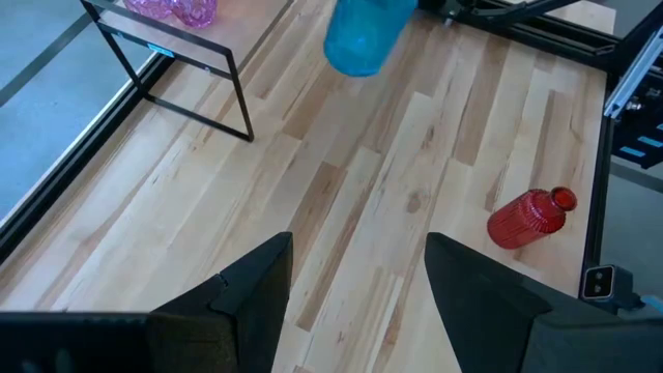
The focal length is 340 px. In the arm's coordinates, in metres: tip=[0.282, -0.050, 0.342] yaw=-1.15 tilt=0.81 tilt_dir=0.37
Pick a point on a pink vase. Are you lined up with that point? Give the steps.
Pink vase: at (201, 19)
Spot straight below the gripper: (328, 327)
Gap right in the image ≈ -0.166 m
Gap up in the image ≈ 0.341 m
Image right, in the arm's axes = (cos(yaw), sin(yaw)) = (cos(-1.15), sin(-1.15)) = (0.408, -0.913)
Image up, in the arm's axes = (-sin(yaw), cos(yaw)) = (0.913, 0.408)
Move = gap right × image right + gap up × image up = -0.166 × (0.408, -0.913) + 0.341 × (0.913, 0.408) = (0.244, 0.291) m
Target = tip + move = (0.282, -0.050) + (0.244, 0.291) = (0.526, 0.241) m
Distance to move = √(0.244² + 0.291²) = 0.380 m
Lined up (within 0.02 m)? 0.380 ≥ 0.02, so no
